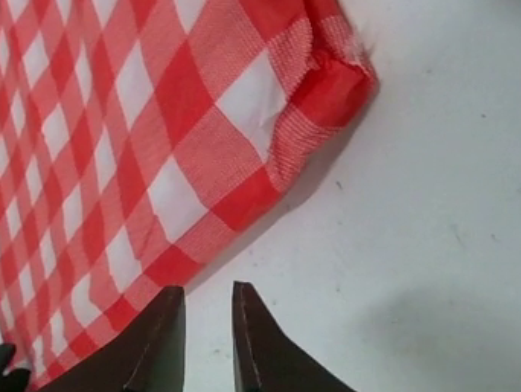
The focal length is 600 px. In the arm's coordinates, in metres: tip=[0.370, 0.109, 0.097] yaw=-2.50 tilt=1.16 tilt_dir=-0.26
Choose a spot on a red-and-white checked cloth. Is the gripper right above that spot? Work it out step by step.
Red-and-white checked cloth: at (171, 60)
Spot straight below the gripper: (398, 267)
Gap right in the picture ≈ -0.082 m
Gap up in the picture ≈ 0.074 m
Picture right, in the arm's axes = (cos(yaw), sin(yaw)) = (cos(-2.50), sin(-2.50)) = (-0.801, -0.598)
Picture up, in the arm's axes = (-sin(yaw), cos(yaw)) = (0.598, -0.801)
Move = gap right × picture right + gap up × picture up = -0.082 × (-0.801, -0.598) + 0.074 × (0.598, -0.801) = (0.110, -0.010) m
New position = tip + move = (0.370, 0.109) + (0.110, -0.010) = (0.480, 0.099) m
Length of the move = √(0.110² + (-0.010)²) = 0.110 m
Lined up (within 0.02 m)? 0.110 ≥ 0.02, so no
